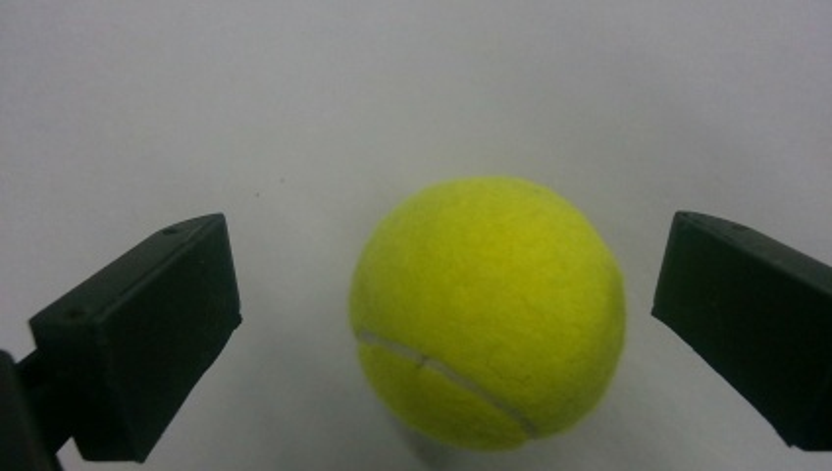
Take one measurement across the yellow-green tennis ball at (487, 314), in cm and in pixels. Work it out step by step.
Physical span: about 5.9 cm
Opposite edges: (350, 314), (624, 314)
Span in pixels = 624 - 350 = 274 px
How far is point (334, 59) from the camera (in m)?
0.164
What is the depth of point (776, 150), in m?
0.150
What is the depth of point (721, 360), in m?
0.076
